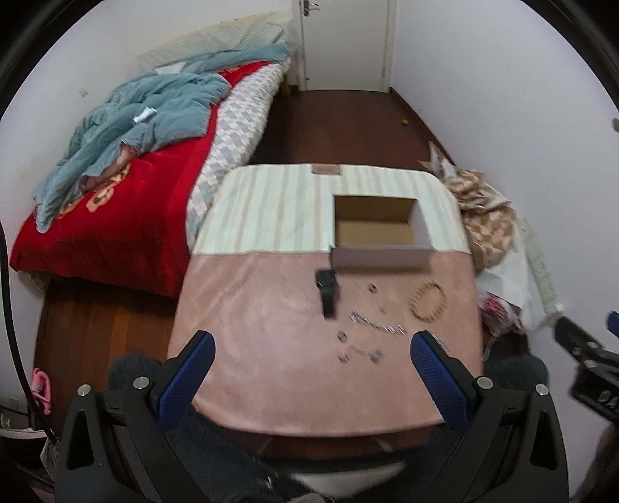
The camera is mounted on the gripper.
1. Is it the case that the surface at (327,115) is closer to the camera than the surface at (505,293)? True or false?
False
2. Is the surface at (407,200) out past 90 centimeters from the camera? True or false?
False
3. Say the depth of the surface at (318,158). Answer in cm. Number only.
132.5
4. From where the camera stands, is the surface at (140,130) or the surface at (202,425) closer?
surface at (202,425)
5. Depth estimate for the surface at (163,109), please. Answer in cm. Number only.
62.7
